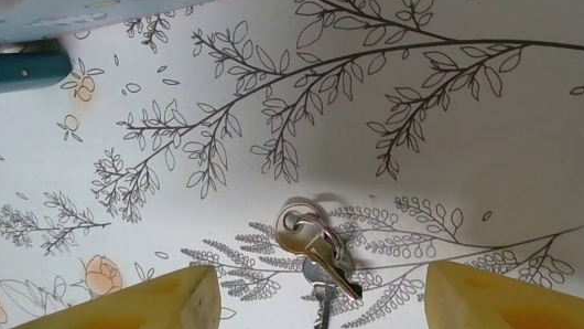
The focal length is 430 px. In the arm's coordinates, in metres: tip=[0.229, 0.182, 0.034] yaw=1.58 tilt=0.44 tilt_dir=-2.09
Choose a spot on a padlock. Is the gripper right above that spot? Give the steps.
Padlock: at (293, 236)
Going straight down, the gripper lands at: (353, 235)
Error right in the image ≈ -0.017 m
Error up in the image ≈ -0.004 m
Image right, in the arm's axes = (cos(yaw), sin(yaw)) = (cos(1.58), sin(1.58)) = (-0.009, 1.000)
Image up, in the arm's axes = (-sin(yaw), cos(yaw)) = (-1.000, -0.009)
Move = error right · image right + error up · image up = -0.017 · (-0.009, 1.000) + (-0.004) · (-1.000, -0.009) = (0.004, -0.017) m
New position = tip + move = (0.229, 0.182) + (0.004, -0.017) = (0.233, 0.165) m
Distance to move = √(0.004² + (-0.017)²) = 0.017 m
Lined up (within 0.02 m)? 0.017 < 0.02, so yes
